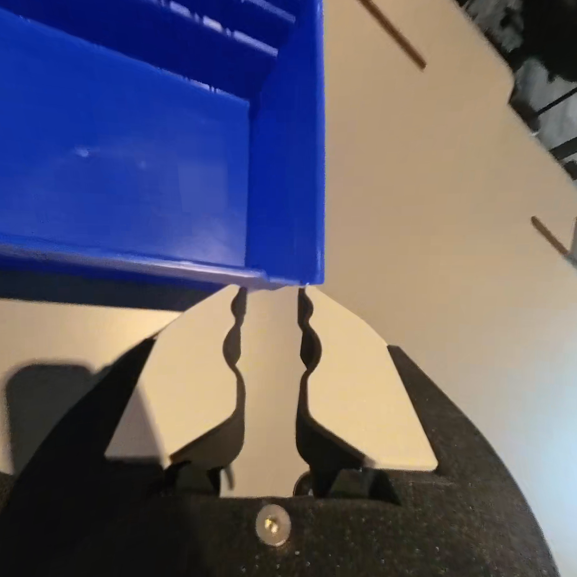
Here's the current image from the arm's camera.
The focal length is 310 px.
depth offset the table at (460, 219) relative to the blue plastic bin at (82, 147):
0.200 m
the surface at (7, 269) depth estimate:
0.190 m
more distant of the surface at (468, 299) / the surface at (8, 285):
the surface at (468, 299)
